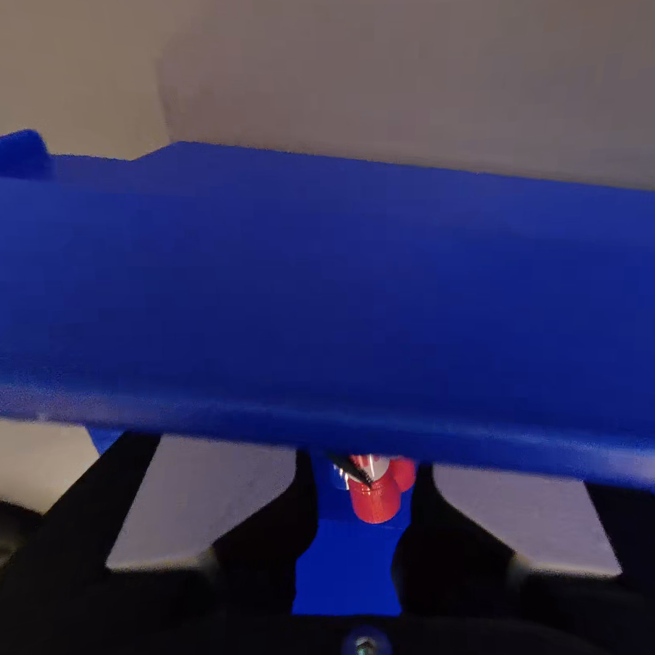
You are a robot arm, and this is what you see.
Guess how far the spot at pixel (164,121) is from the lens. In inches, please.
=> 5 in.
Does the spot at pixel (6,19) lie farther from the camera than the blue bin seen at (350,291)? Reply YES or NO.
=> YES.
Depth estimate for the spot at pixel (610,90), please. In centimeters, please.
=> 10 cm.
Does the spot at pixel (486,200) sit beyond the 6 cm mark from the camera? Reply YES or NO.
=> YES.
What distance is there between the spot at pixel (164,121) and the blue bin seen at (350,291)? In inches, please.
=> 4 in.
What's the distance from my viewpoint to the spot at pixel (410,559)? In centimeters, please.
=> 15 cm.
